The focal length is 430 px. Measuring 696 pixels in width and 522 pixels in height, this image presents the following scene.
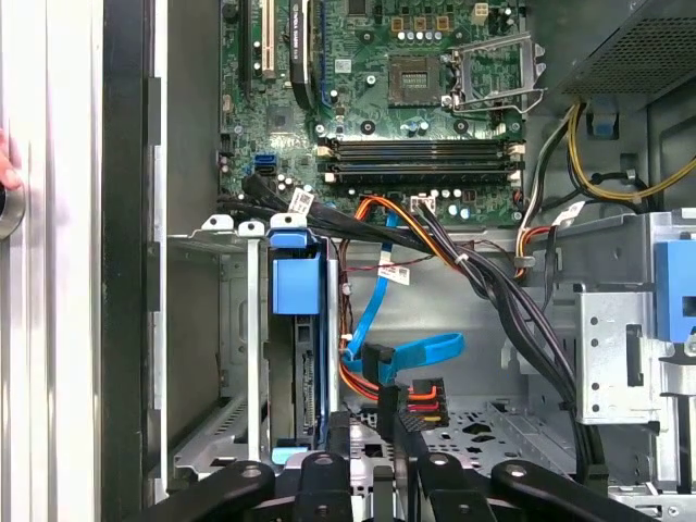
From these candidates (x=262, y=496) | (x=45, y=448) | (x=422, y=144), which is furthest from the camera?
(x=45, y=448)

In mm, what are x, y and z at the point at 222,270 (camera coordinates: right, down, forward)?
(-103, 4, 360)

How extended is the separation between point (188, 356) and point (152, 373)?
88 mm

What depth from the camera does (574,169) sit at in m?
0.319

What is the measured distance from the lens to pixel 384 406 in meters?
0.179

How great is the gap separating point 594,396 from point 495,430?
0.405 ft

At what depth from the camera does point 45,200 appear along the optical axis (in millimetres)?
372

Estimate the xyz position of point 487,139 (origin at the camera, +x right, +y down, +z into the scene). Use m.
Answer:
(0.112, -0.100, 0.340)

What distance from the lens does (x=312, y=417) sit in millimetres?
211

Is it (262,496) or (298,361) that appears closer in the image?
(262,496)

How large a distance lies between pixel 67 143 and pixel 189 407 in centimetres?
26.4

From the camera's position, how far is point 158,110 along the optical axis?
19.7 cm

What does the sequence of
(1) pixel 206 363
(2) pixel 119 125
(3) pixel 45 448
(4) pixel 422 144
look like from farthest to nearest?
(3) pixel 45 448 → (4) pixel 422 144 → (1) pixel 206 363 → (2) pixel 119 125

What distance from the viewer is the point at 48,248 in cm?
37.1

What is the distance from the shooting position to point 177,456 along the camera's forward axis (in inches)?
8.57

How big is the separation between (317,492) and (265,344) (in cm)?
11.8

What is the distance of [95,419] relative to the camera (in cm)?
36.7

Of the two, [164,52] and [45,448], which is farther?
[45,448]

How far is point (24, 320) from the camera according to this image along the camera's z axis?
0.369m

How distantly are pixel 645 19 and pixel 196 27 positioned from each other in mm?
267

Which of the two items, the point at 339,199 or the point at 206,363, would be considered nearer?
the point at 206,363

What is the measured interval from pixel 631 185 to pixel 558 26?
0.469 feet

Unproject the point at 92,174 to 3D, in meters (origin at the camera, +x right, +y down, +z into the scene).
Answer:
(-0.219, -0.080, 0.372)
